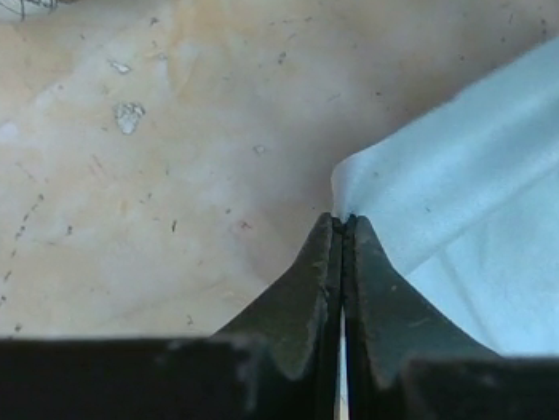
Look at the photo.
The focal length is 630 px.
The camera's distance to the point at column 435, row 332 comes out to 3 in.
The point at column 427, row 67 lies at roughly 7 in from the camera.
Measured from the camera, the point at column 139, row 291 is 7 in away.
distance from the point at column 139, row 291 to the point at column 53, row 19 is roughly 3 in
In this image, the depth of the point at column 85, row 93 is roughly 7 in.
The point at column 83, row 136 appears at a camera distance of 7 in.
